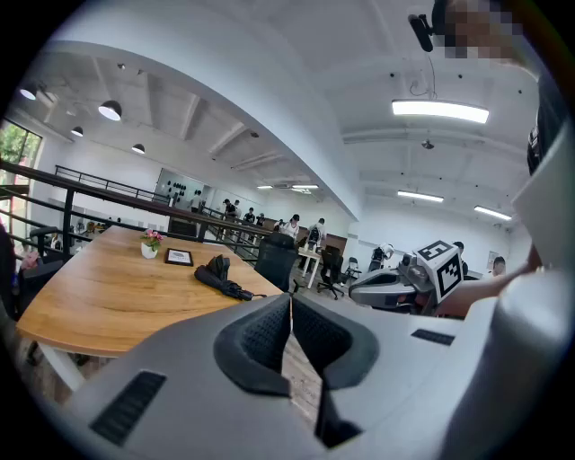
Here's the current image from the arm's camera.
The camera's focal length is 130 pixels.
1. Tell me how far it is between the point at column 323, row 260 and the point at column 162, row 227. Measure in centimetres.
476.6
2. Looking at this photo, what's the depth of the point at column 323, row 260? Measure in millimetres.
2649
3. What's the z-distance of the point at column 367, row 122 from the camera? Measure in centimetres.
200.4
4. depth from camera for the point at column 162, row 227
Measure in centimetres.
334.9
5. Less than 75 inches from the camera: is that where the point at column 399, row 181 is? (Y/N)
N
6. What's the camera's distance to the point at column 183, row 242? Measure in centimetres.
91.7
